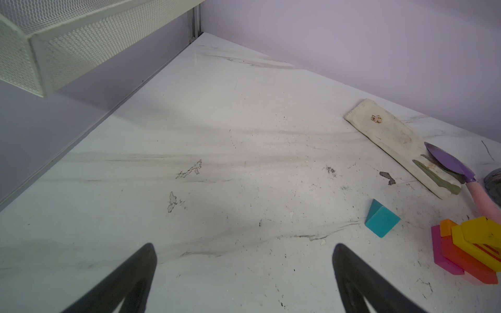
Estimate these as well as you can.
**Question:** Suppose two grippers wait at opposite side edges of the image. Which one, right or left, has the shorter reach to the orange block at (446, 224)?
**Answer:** right

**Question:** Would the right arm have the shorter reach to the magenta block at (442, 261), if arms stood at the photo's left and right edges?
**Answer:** yes

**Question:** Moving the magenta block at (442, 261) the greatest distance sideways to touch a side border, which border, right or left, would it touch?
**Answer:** left

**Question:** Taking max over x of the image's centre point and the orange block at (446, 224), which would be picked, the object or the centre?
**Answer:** the object

